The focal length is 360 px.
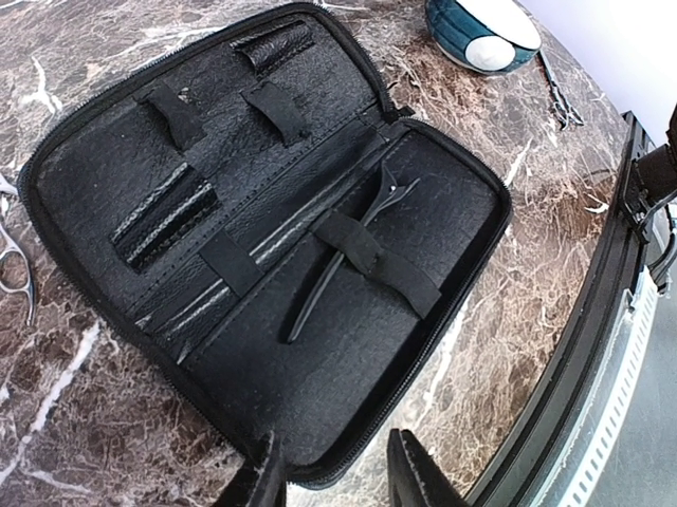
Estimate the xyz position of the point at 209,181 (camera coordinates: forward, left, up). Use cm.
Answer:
(17.2, 5.9, 3.7)

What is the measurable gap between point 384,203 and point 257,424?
0.13 meters

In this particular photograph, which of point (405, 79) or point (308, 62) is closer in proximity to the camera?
point (308, 62)

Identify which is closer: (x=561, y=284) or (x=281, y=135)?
(x=281, y=135)

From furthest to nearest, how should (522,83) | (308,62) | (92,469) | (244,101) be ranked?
(522,83) → (308,62) → (244,101) → (92,469)

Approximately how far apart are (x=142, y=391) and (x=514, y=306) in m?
0.23

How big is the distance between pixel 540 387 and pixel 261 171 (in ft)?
0.75

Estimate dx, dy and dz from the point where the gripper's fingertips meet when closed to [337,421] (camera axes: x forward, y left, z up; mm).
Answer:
(63, -1, -23)

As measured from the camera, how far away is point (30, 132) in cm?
16.1

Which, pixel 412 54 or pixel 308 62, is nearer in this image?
pixel 308 62

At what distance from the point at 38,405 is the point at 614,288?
1.449 ft

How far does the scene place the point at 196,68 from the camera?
0.17m

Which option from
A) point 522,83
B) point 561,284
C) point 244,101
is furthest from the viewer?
point 522,83

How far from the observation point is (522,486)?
0.611 ft

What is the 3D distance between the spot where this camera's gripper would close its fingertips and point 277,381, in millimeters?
69

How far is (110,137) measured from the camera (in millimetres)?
147

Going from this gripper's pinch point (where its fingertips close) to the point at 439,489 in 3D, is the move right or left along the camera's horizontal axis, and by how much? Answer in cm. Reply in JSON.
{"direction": "right", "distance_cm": 2.0}

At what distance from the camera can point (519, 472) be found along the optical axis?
18.9 centimetres

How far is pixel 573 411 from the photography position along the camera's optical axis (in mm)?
216

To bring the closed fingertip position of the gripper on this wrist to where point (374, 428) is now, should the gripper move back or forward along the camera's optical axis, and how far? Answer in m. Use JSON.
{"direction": "forward", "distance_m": 0.063}

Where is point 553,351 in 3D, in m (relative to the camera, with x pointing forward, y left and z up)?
(0.227, -0.166, -0.071)

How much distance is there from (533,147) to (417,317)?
22.6 centimetres

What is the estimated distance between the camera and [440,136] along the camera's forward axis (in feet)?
0.75

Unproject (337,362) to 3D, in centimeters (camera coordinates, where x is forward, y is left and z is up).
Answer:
(16.5, -0.4, -5.1)

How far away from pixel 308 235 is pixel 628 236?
372 millimetres

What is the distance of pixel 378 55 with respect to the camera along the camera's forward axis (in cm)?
26.2

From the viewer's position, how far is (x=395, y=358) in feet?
0.56
